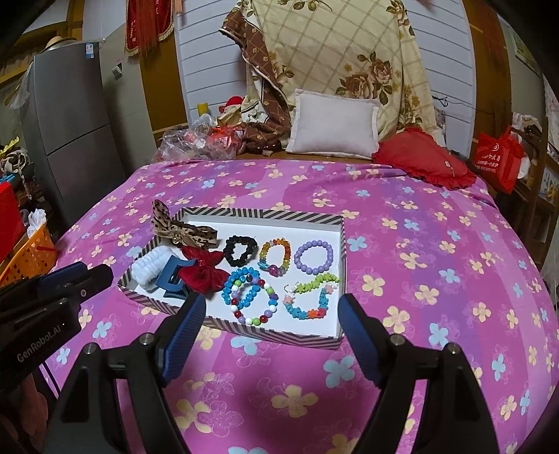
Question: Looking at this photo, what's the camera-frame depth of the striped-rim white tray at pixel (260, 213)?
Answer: I'd say 397 mm.

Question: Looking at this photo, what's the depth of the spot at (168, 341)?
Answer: I'd say 73 mm.

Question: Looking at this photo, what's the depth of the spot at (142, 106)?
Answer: I'd say 1152 mm.

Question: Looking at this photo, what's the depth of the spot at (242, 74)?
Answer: I'd say 917 mm.

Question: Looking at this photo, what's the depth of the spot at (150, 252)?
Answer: I'd say 315 mm.

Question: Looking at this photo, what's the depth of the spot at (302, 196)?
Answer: I'd say 488 mm.

